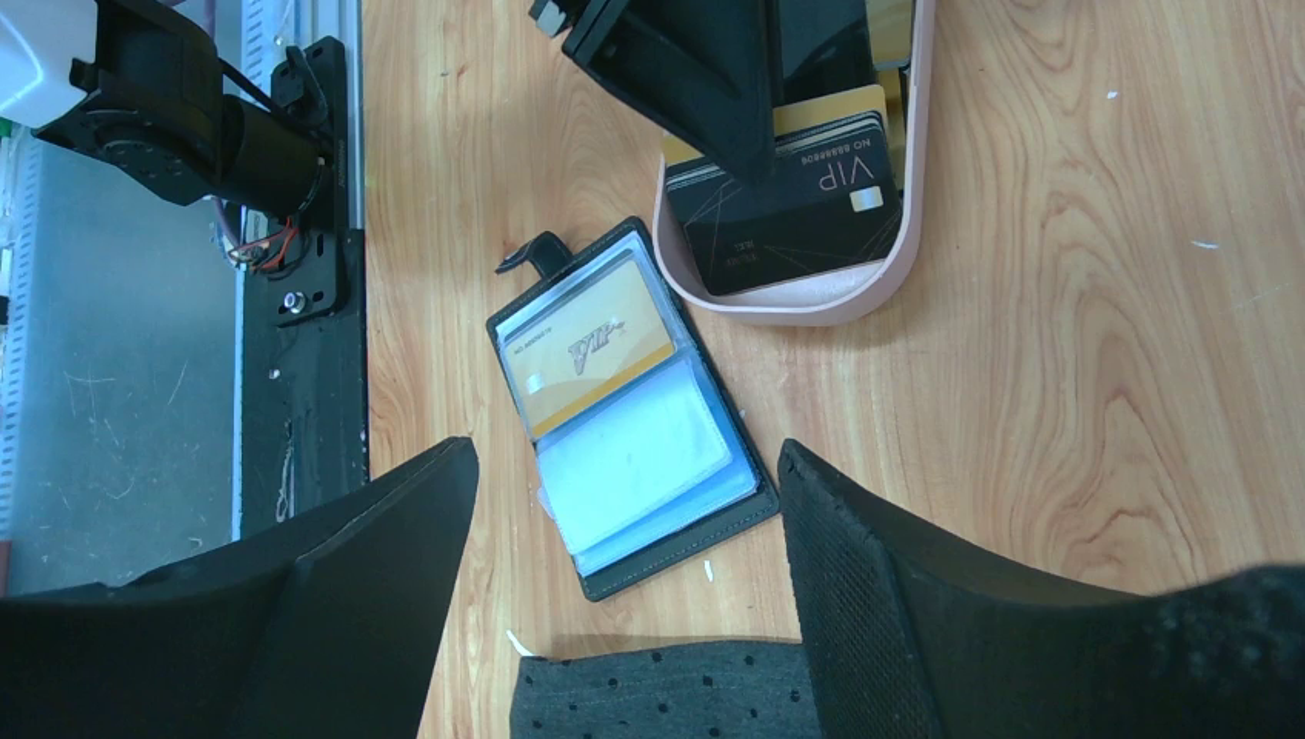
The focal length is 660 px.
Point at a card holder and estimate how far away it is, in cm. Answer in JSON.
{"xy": [713, 499], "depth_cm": 27.9}
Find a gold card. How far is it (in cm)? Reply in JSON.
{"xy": [600, 339], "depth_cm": 31.8}
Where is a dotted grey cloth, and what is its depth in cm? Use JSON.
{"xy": [717, 688], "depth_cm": 27.7}
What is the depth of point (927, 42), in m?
0.264
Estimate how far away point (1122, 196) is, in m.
0.237
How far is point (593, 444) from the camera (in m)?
0.306
